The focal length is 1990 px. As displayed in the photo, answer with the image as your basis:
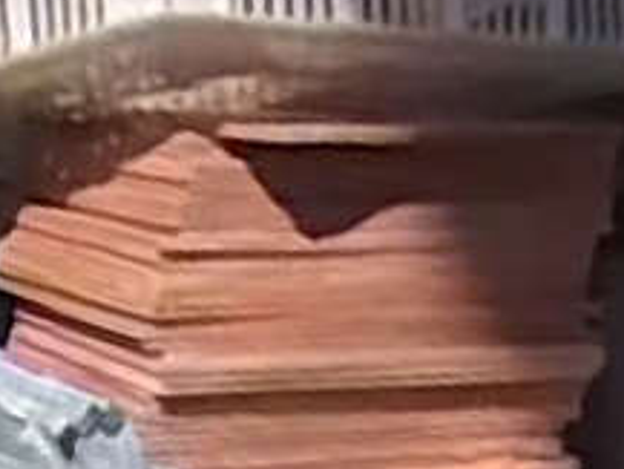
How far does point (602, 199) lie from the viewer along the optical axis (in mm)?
1466

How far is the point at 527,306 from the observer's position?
1405mm

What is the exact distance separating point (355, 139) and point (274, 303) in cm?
11.7

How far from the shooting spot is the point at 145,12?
112.5 cm

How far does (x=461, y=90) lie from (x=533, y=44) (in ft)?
0.24

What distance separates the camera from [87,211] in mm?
1295

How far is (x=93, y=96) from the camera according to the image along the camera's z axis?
1.30 meters

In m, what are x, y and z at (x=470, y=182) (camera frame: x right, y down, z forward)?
(0.108, -0.036, 1.371)

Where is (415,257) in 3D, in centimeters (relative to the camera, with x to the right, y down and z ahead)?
(6.9, 1.5, 133.8)

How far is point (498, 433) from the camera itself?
1396 millimetres

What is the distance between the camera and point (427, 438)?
1356 millimetres

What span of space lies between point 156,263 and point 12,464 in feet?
1.71

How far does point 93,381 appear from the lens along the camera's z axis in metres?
1.27

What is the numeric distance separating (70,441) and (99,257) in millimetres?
539

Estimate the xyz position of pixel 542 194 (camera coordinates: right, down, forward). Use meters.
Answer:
(0.163, -0.029, 1.421)

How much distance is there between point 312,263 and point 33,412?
0.58m

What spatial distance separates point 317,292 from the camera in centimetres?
128.6
